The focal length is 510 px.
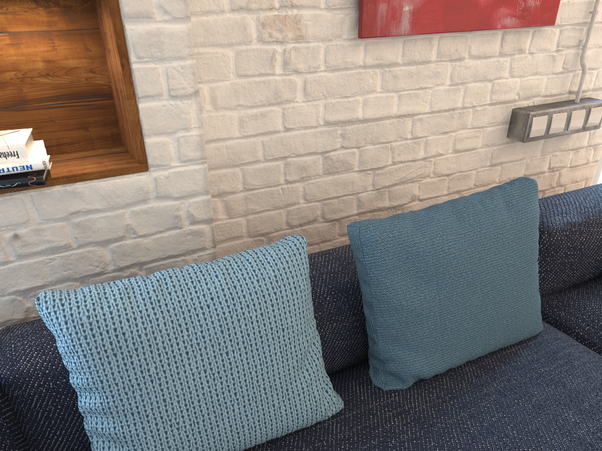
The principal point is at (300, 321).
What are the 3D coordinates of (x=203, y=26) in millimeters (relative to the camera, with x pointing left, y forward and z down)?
(232, 1220, -701)

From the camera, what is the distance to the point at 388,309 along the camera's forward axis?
3.80 ft

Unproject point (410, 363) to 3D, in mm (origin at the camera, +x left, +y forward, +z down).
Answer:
(-257, 1201, 101)

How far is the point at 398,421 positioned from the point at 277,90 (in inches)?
36.3

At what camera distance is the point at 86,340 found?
88cm

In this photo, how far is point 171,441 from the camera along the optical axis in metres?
0.96

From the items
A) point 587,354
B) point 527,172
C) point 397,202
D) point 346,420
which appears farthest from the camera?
point 527,172

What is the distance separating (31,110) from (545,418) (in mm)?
1335

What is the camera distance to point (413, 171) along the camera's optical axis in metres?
1.73

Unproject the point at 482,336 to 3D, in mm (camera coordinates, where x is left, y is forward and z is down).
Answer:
(-448, 1266, 39)

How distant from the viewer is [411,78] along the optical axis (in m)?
1.55

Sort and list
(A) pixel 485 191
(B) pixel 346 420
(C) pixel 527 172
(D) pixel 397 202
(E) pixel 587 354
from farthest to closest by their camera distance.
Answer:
(C) pixel 527 172, (D) pixel 397 202, (E) pixel 587 354, (A) pixel 485 191, (B) pixel 346 420

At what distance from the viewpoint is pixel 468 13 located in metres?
1.49

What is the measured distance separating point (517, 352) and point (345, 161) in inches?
29.9

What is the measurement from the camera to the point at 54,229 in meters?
1.12

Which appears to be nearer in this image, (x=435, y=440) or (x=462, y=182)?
(x=435, y=440)

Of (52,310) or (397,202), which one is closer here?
(52,310)

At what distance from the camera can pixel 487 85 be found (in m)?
1.70

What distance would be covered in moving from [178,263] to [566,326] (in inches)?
44.9

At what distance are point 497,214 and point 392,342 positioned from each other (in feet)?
1.29

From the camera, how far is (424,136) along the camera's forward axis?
5.51ft

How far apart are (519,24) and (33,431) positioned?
5.80 feet
